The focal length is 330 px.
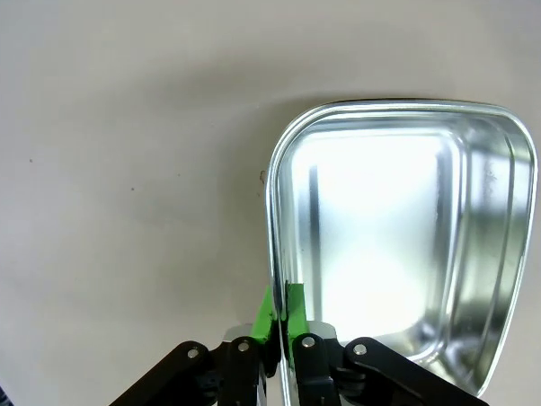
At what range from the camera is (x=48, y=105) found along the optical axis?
6.11 inches

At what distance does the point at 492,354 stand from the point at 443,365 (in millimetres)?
42

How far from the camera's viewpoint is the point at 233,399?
0.259ft

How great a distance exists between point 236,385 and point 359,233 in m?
0.117

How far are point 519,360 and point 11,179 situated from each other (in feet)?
1.443

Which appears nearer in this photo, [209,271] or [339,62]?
[339,62]

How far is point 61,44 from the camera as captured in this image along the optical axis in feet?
0.482

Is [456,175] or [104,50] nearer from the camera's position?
[104,50]

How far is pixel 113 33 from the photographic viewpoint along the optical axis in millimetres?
148

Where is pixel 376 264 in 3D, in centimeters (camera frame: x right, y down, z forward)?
(6.3, 3.6, 18.3)

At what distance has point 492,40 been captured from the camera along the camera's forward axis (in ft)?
0.499

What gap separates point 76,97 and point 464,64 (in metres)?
0.224

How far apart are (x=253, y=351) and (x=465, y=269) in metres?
0.154

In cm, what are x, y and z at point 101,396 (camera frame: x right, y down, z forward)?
(-13.8, 15.6, 20.7)

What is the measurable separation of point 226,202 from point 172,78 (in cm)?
7.2

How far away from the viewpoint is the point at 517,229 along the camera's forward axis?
0.487 feet

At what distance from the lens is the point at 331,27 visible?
0.497 feet

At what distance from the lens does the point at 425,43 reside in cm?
15.4

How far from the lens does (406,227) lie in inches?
7.01

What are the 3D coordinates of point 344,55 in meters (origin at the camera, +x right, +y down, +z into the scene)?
(0.038, -0.077, 0.155)
